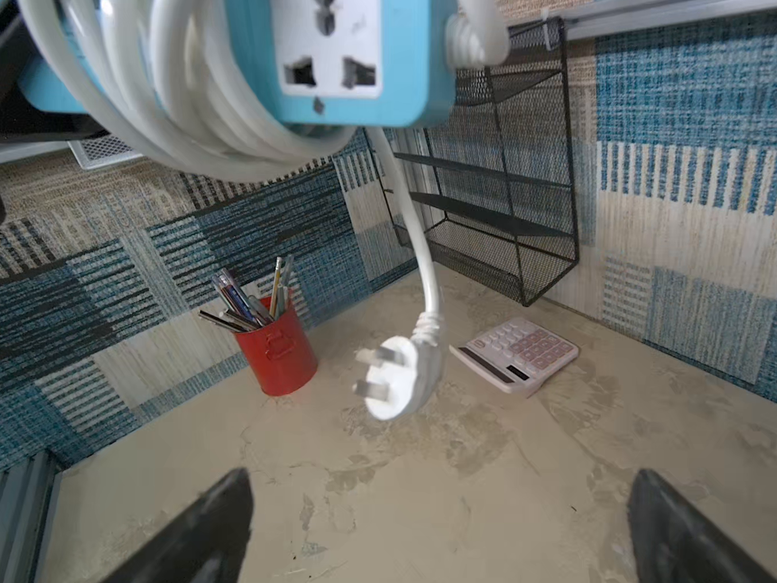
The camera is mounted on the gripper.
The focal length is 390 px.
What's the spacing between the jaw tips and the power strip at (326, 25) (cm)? roughly 12.5 centimetres
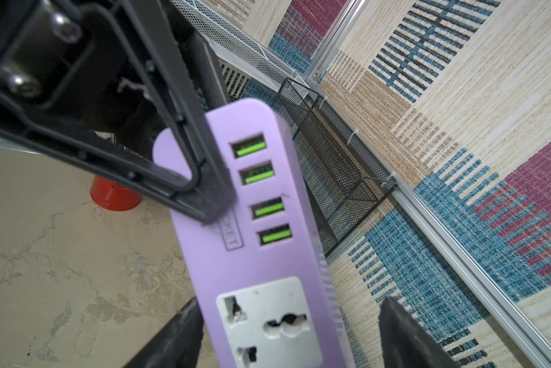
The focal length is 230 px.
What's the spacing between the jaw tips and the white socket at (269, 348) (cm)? roughly 1.6 centimetres
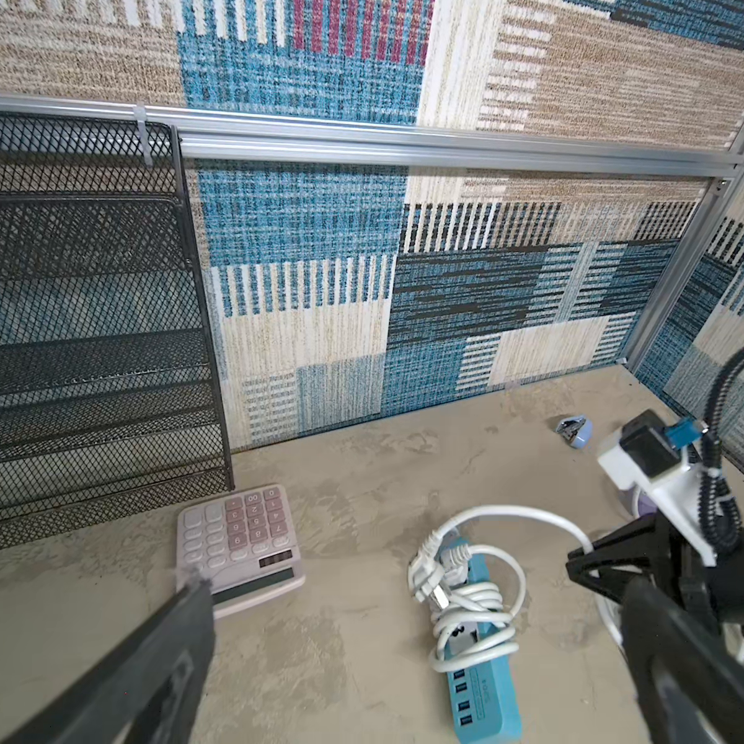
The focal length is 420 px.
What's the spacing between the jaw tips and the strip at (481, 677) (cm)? roughly 34.0 centimetres
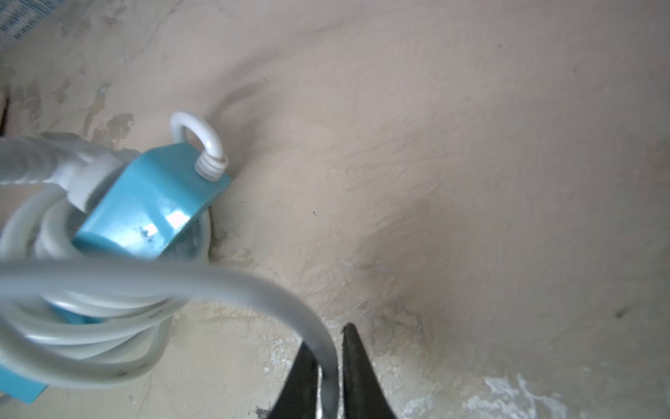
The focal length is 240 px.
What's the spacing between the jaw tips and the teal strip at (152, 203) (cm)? roughly 9.6 centimetres
